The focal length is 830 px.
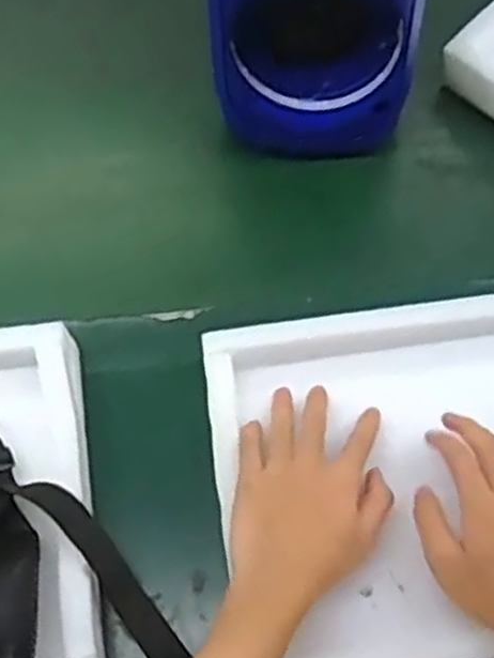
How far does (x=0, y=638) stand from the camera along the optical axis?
545mm

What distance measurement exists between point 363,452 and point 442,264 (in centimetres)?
32.7

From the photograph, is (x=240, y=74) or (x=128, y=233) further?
(x=128, y=233)

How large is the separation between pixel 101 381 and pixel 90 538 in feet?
0.458

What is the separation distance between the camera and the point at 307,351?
693 mm

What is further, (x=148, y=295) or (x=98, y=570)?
(x=148, y=295)

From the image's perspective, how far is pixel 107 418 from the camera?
0.667m

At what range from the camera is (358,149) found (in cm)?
85.0

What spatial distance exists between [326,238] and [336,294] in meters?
0.058

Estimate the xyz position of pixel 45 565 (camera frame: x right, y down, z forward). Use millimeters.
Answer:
(-141, 165, 574)

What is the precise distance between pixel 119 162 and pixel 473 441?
0.498m

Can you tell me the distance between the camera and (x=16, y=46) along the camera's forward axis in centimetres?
90.4

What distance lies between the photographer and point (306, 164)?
88.5 centimetres

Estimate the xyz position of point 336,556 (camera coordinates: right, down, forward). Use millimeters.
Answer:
(61, 156, 550)

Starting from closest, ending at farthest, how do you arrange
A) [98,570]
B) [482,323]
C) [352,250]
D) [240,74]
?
[98,570] → [482,323] → [240,74] → [352,250]

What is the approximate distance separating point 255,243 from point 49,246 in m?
0.210

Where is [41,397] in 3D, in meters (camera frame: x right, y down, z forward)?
(-0.155, 0.055, 0.649)

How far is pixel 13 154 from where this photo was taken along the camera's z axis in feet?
2.990

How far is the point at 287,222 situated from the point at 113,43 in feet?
0.775

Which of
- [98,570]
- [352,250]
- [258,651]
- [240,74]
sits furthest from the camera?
[352,250]

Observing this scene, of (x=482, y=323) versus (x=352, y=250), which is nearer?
(x=482, y=323)

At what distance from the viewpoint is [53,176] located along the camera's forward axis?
35.96 inches

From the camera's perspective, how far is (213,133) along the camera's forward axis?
2.936ft
